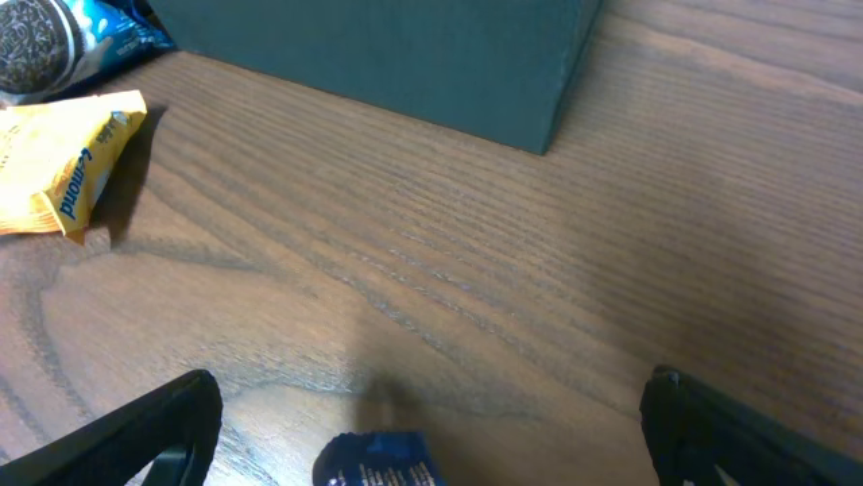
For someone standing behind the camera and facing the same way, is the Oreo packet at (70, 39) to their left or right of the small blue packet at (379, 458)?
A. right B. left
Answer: B.
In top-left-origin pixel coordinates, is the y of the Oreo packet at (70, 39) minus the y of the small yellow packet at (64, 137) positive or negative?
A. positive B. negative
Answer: B.
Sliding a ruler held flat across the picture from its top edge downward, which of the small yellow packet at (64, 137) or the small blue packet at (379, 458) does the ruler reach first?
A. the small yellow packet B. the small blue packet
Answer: A.
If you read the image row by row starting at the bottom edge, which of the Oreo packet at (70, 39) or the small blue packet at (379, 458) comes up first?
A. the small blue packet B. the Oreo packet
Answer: A.
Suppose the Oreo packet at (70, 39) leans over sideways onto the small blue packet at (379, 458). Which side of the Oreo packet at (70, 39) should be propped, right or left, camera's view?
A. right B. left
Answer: A.
